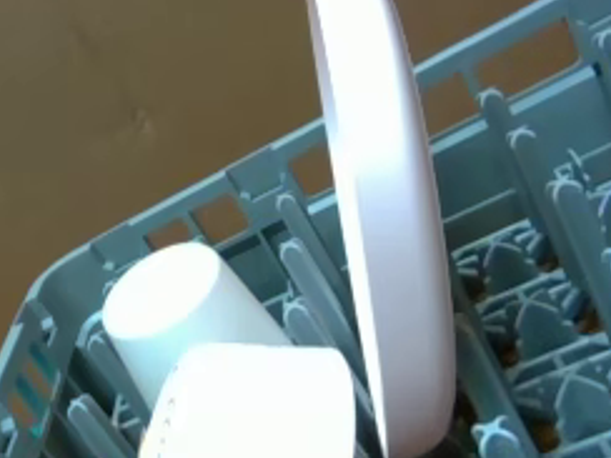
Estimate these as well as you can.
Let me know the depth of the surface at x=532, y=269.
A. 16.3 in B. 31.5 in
A
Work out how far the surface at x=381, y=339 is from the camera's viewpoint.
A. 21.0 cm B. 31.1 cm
A
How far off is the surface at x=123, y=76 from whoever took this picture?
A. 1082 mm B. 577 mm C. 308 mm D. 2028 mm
B
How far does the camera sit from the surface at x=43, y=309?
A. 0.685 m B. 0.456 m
B
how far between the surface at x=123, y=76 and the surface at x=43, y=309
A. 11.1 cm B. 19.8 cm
B
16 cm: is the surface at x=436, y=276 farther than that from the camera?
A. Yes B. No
A
